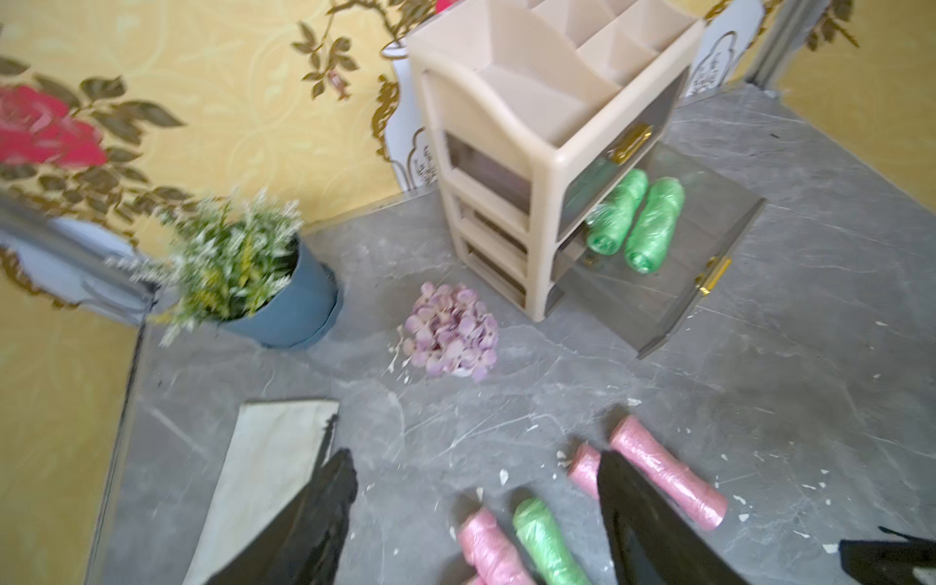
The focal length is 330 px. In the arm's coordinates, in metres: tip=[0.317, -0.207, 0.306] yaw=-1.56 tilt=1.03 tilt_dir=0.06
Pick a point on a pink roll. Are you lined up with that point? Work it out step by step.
Pink roll: at (585, 468)
Where the gripper would land if it went straight down: (496, 493)
Gap right in the image: about 0.088 m
Gap up in the image: about 0.018 m
Image right, in the arm's axes = (cos(yaw), sin(yaw)) = (cos(-1.56), sin(-1.56)) = (0.011, -1.000)
Image up, in the arm's axes = (-sin(yaw), cos(yaw)) = (1.000, 0.011)
Move = gap right * image right + gap up * image up = 0.088 * (0.011, -1.000) + 0.018 * (1.000, 0.011) = (0.019, -0.088) m
New position = tip + move = (0.317, -0.207) + (0.019, -0.088) = (0.336, -0.295) m
Distance to move = sqrt(0.019^2 + (-0.088)^2) = 0.090 m
Lined up (within 0.02 m)? 0.090 >= 0.02, so no
